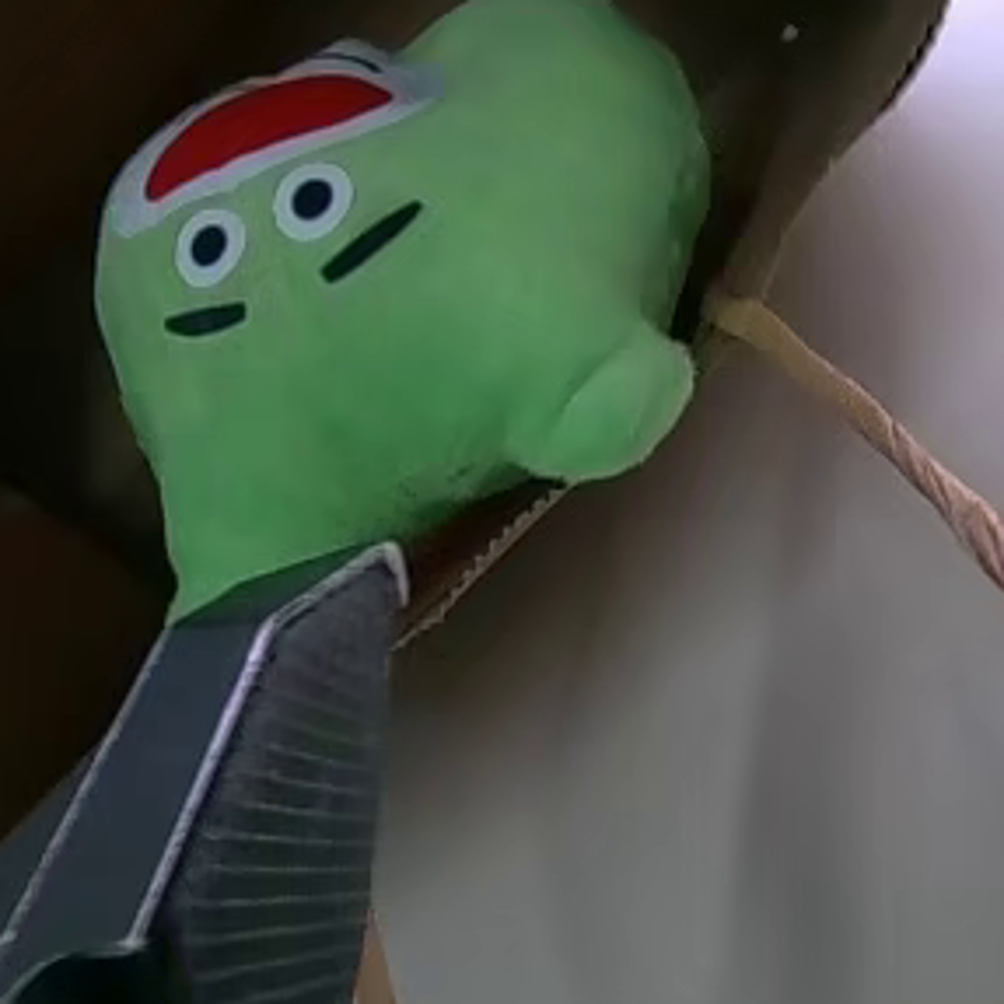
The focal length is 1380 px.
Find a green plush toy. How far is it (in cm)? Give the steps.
Position in the image: (393, 271)
Opposite edges: (120, 374), (705, 183)
Span in pixels = √((705 - 120)² + (374 - 183)²) = 615 px
True span ≈ 8.6 cm
Distance = focal length · true span / span in pixels = 1380 · 8.6 / 615 = 19.3 cm
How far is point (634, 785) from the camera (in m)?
0.198
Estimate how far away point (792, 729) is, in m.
0.185
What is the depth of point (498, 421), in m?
0.176
